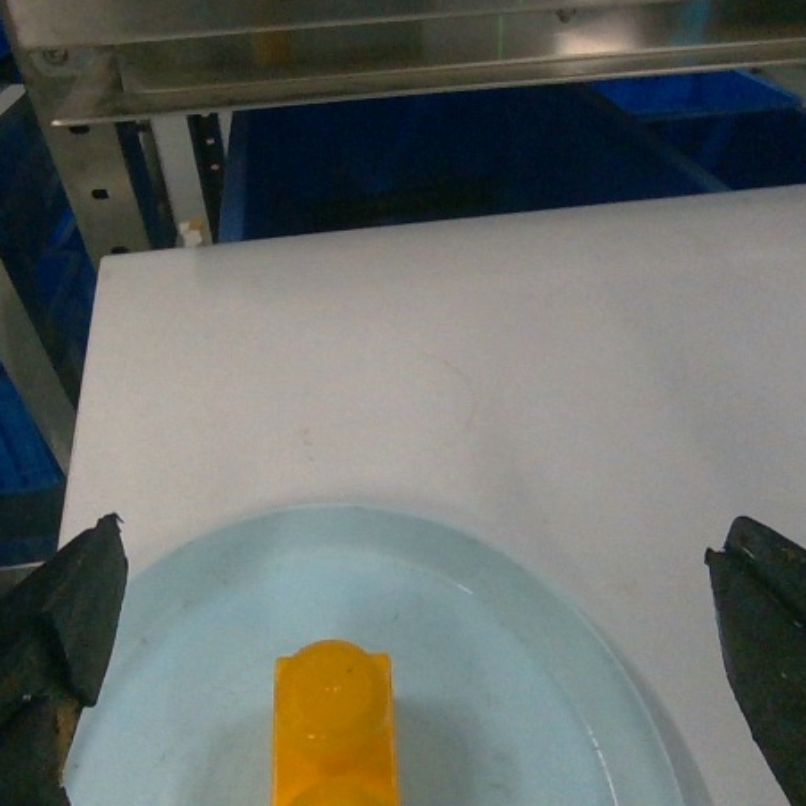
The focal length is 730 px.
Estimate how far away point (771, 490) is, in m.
0.271
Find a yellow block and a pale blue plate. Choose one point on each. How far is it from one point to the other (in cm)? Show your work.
Yellow block: pixel (335, 731), depth ≈ 16.6 cm
Pale blue plate: pixel (551, 601), depth ≈ 23.2 cm
Difference in the image plane ≈ 6.9 cm
Depth difference = 23.2 - 16.6 = 6.6 cm
Total distance = √(difference in the image plane² + depth difference²) = √(6.9² + 6.6²) = 9.5 cm
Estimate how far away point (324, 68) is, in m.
0.325
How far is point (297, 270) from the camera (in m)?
0.367
